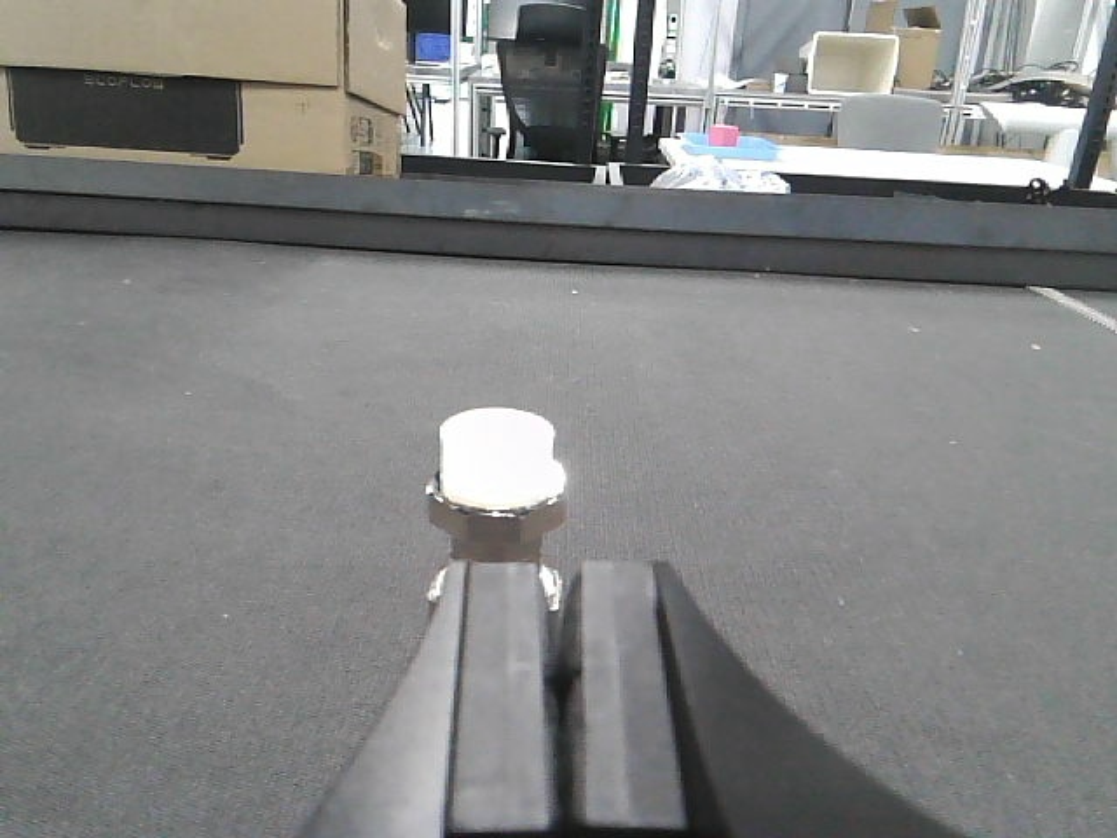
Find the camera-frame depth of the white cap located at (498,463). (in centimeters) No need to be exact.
28
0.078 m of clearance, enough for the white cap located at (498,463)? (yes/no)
Yes.
